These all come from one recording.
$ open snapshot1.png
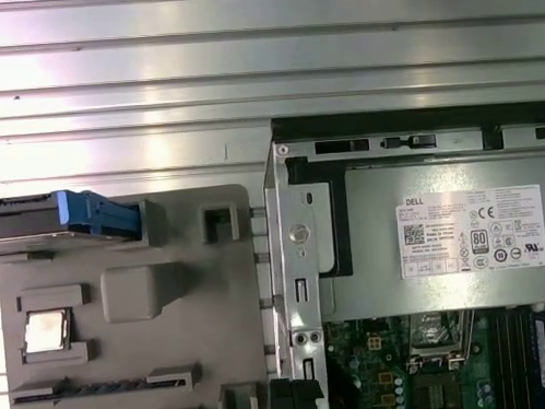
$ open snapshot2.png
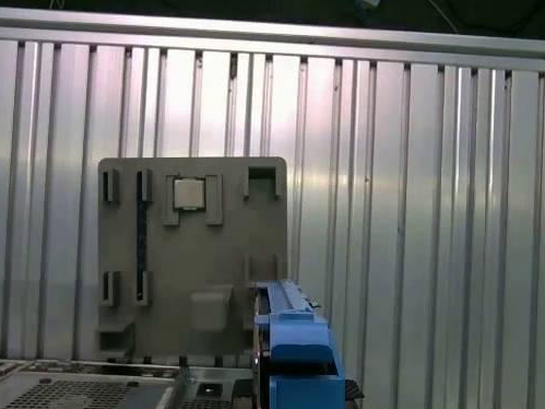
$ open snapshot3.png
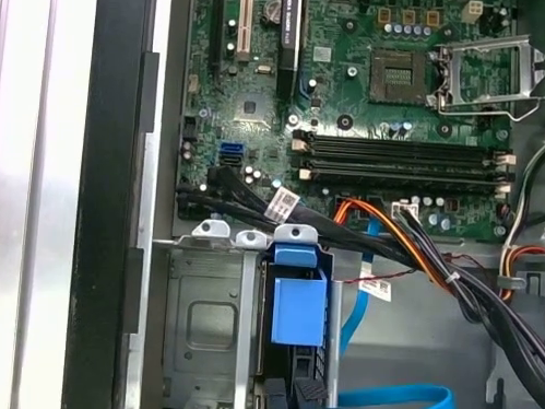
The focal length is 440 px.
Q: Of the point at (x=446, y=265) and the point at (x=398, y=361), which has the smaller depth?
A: The point at (x=446, y=265)
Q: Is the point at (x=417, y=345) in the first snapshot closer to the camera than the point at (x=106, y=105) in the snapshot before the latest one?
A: Yes
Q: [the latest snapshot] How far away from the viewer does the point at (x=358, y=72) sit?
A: 13.1 inches
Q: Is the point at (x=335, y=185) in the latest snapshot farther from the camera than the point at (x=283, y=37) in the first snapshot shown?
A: No
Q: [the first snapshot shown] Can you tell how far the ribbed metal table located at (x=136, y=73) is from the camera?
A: 15.3 inches
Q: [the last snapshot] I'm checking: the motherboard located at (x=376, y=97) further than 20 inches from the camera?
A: No
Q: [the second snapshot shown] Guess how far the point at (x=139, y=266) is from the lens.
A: 17.9 inches
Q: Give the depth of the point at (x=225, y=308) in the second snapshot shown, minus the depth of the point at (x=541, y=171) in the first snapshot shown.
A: 9.0 inches
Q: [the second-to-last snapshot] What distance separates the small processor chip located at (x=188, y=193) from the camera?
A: 18.5 inches
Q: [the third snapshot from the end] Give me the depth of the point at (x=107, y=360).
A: 13.9 inches
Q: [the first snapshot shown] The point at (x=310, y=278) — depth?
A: 8.1 inches
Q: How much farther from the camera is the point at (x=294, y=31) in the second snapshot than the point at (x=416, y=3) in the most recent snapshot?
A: 6.7 inches
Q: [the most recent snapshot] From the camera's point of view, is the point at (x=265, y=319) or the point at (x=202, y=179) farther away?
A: The point at (x=202, y=179)
